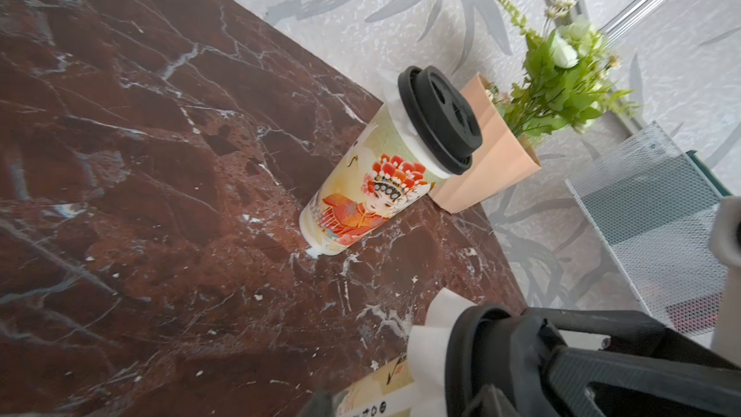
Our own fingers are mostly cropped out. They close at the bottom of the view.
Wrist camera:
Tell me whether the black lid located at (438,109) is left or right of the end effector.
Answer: For the black lid located at (438,109), it's right.
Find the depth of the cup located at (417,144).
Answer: 22.0 cm.
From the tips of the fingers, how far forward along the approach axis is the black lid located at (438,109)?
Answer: Something like 16.3 cm.
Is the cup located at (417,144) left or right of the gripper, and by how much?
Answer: 0.9 cm right, more or less.
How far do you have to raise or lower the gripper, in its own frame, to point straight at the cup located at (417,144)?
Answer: Target offset 4.6 cm up.
